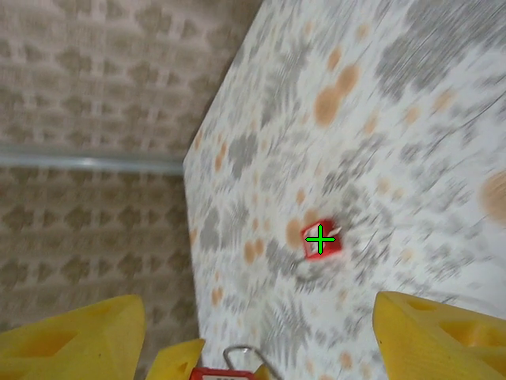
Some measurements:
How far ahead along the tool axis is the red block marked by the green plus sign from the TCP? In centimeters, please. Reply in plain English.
I'd say 22.1 cm.

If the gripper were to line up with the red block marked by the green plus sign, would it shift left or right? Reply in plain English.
Right, judging by the image.

